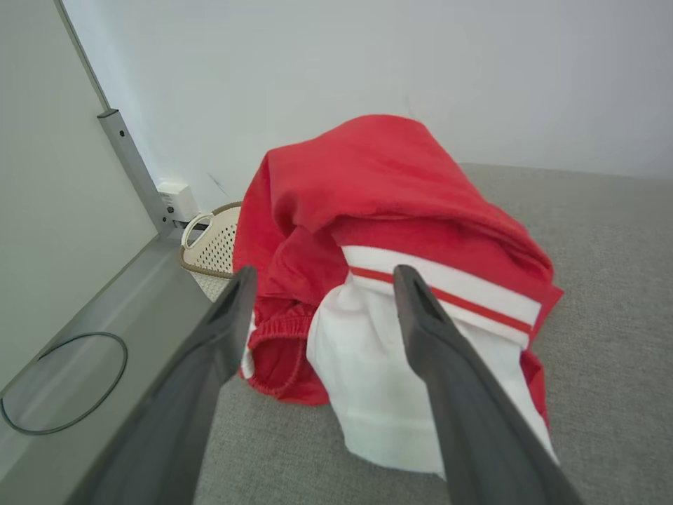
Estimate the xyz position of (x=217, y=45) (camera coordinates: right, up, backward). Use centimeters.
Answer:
(-19.4, 33.8, -53.7)

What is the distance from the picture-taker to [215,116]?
62.4 cm

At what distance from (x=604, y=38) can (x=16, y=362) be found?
976 mm

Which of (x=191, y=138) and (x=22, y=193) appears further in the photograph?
(x=191, y=138)

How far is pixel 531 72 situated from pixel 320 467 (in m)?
0.506

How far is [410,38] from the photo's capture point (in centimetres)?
45.9

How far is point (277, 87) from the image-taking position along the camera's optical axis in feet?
1.818

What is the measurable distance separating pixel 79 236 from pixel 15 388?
1.001ft

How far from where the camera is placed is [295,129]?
0.593 metres

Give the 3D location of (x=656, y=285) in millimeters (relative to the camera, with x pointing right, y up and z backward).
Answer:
(192, -20, -209)

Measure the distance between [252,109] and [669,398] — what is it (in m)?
0.616

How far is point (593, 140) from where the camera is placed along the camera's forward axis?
467 mm

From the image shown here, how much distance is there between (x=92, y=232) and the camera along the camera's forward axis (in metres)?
0.637

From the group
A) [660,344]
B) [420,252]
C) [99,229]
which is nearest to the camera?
[420,252]

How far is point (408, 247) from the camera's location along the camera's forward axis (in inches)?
4.51

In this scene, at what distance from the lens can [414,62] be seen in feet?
1.563

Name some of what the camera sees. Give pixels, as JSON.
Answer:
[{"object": "garment", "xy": [390, 189]}, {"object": "basket", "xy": [214, 246]}]

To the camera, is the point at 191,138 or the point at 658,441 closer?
the point at 658,441
